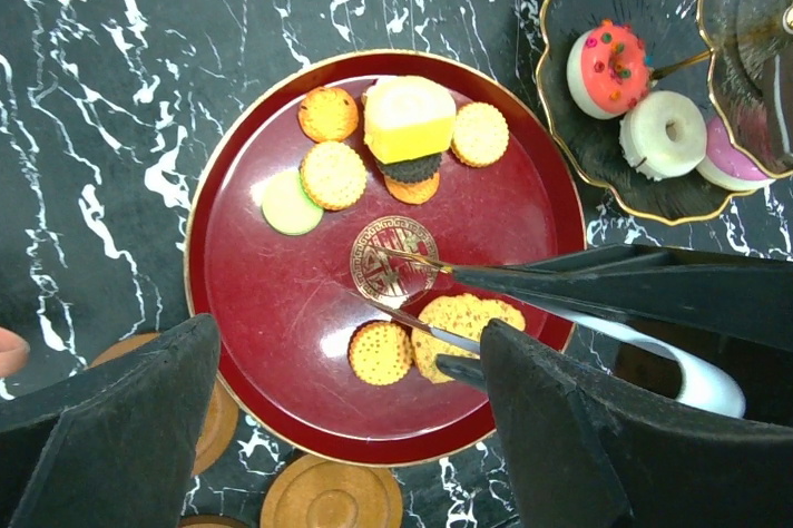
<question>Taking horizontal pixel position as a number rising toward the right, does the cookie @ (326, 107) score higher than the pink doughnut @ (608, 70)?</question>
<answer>no</answer>
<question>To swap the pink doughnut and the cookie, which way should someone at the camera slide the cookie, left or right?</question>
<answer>right</answer>
